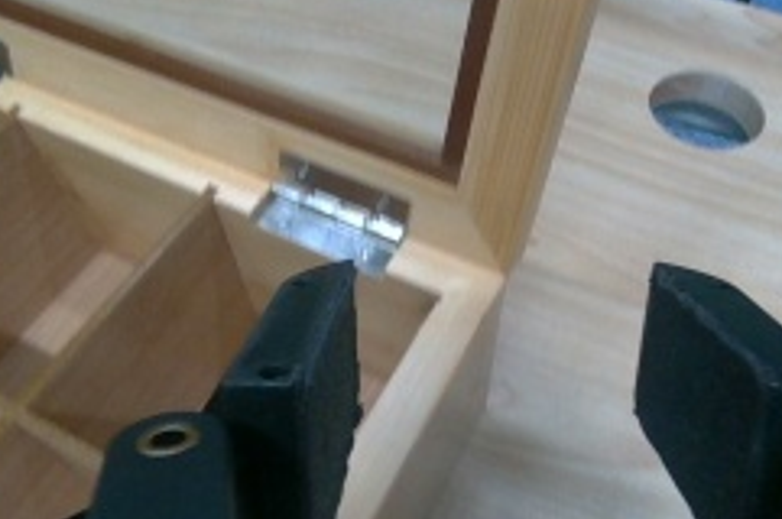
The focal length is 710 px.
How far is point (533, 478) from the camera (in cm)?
21.6
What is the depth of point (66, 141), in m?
0.199
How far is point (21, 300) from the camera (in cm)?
23.0
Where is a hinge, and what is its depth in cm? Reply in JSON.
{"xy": [332, 215], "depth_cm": 18.0}
